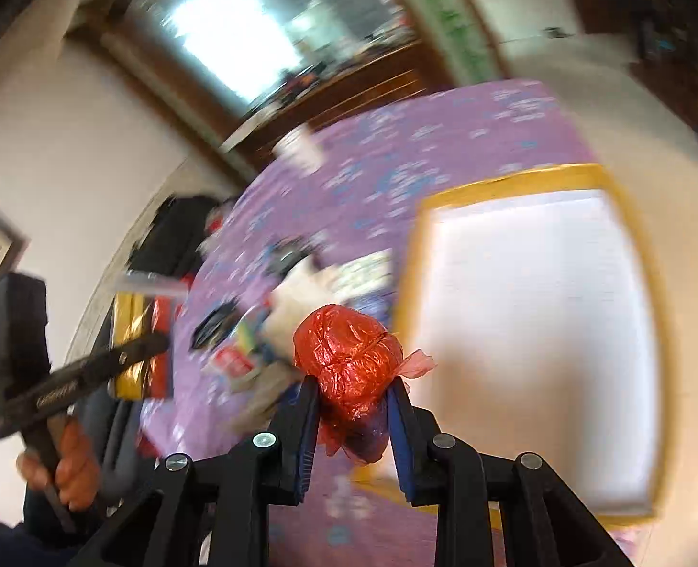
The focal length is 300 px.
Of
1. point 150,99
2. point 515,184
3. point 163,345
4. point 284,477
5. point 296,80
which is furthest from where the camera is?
point 150,99

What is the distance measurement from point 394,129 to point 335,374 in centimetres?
61.5

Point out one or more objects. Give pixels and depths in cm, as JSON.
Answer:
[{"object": "yellow-rimmed white tray", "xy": [526, 178], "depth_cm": 25.2}]

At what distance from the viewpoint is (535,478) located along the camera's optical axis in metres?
0.052

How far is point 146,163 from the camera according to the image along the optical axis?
149.5 cm

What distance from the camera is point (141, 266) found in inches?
51.57

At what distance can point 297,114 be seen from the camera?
121.7cm

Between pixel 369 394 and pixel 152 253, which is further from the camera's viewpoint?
pixel 152 253

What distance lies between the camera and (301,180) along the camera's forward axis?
2.239 ft

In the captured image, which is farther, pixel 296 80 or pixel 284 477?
pixel 296 80

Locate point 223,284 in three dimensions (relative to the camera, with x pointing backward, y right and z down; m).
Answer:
(-0.597, -0.272, -0.001)

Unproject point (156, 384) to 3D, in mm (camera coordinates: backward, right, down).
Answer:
(-176, -144, 72)

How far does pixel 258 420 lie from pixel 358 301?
0.191 metres

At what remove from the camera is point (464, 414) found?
0.652 feet

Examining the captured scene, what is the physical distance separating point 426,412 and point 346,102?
1341mm

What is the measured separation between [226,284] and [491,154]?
0.555 meters

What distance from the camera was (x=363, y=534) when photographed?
0.176m

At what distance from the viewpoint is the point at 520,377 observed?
190 millimetres
